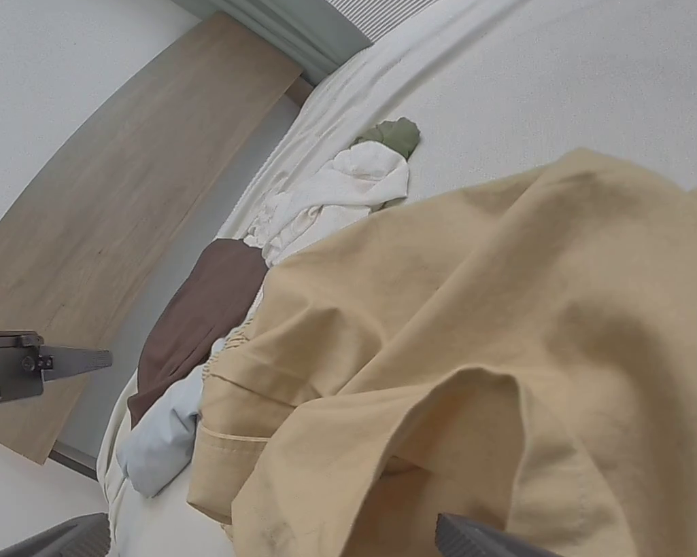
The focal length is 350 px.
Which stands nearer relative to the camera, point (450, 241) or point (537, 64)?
point (450, 241)

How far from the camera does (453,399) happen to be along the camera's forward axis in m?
0.088

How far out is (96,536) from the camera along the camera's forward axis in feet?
0.190

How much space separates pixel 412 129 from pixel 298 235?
0.187 meters

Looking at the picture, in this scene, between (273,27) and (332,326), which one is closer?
(332,326)

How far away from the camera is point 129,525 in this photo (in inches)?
12.73

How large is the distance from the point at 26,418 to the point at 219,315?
2.026ft

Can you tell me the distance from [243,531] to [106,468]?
0.655m

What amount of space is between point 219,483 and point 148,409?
10.15 inches

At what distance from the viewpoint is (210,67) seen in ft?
3.332

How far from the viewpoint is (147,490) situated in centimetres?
30.8

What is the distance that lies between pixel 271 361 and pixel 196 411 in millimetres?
175

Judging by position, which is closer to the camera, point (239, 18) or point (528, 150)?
point (528, 150)

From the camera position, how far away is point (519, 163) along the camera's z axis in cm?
26.8

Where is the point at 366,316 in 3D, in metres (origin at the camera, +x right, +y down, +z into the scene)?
(0.011, 0.021, 0.200)

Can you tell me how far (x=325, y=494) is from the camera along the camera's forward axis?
0.339ft

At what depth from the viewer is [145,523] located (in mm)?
305

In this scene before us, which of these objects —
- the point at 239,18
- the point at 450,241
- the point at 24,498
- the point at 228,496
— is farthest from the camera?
the point at 239,18

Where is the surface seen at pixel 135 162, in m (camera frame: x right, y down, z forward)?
(-0.541, -0.328, 0.813)

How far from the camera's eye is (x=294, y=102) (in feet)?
4.321

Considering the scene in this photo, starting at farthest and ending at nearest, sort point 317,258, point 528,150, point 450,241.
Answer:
1. point 528,150
2. point 317,258
3. point 450,241

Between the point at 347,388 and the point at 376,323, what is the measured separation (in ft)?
0.157

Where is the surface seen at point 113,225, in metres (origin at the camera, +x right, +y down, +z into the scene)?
(-0.565, -0.151, 0.748)
